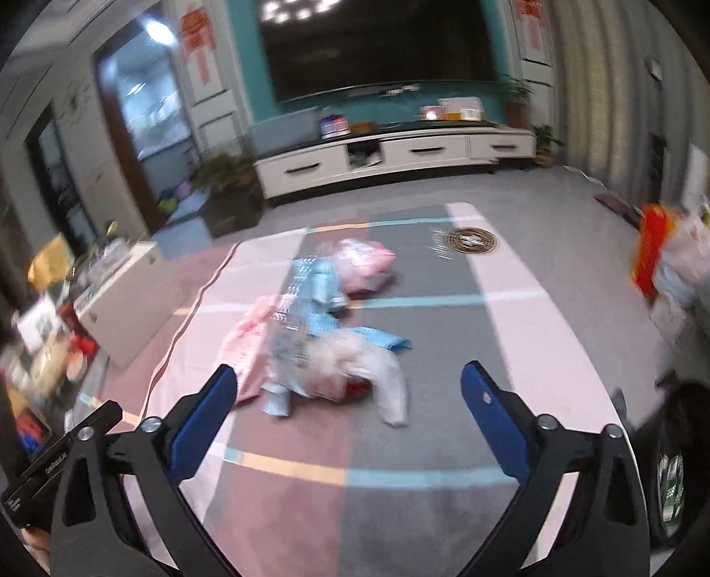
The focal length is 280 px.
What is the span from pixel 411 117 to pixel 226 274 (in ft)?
6.270

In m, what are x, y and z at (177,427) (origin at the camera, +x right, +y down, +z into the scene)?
(-0.054, 0.042, 0.063)

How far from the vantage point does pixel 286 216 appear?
1720 mm

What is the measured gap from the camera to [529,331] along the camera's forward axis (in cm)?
26.7

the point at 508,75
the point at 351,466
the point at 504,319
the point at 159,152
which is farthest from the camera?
the point at 159,152

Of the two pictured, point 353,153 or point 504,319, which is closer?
point 504,319

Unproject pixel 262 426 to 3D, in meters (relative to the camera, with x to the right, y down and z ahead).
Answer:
(-0.092, 0.138, 0.240)

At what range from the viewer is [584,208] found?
1.241 metres

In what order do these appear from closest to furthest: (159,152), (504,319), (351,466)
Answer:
(351,466), (504,319), (159,152)

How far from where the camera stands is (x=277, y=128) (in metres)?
1.600

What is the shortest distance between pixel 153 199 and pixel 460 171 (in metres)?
2.962

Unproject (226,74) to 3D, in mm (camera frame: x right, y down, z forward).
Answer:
(-952, -1598, 1439)

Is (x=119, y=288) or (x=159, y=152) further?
(x=159, y=152)

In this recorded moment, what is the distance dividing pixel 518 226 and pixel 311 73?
1662mm

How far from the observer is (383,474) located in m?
0.191

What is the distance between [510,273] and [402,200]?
1345 millimetres

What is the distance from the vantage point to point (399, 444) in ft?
0.691

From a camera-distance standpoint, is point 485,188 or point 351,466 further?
point 485,188

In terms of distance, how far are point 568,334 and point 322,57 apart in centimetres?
208.2

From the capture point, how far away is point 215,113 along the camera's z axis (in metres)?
1.628

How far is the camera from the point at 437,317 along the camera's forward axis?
1.028ft

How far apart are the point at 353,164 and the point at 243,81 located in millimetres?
1097

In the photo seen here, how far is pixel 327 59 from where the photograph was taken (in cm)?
143.3
